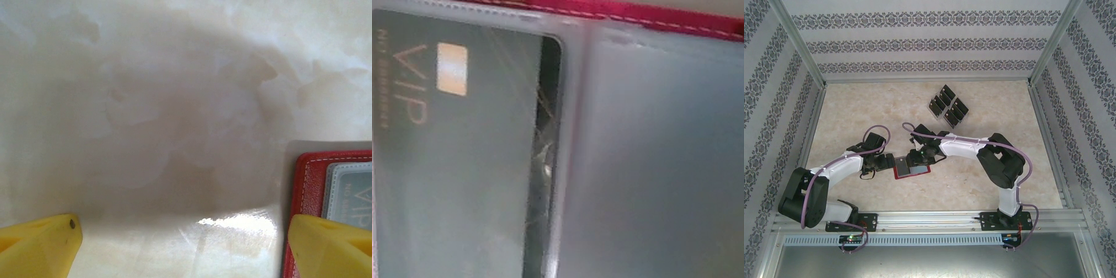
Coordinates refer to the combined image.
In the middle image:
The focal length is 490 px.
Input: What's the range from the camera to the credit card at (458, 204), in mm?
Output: 121 mm
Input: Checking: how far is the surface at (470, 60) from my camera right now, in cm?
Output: 10.8 cm
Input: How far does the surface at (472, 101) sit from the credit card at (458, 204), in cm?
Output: 2.8 cm
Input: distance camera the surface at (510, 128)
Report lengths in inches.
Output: 4.2 in
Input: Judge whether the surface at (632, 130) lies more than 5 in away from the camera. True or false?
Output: false
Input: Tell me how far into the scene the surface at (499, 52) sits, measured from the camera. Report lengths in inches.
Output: 4.1 in
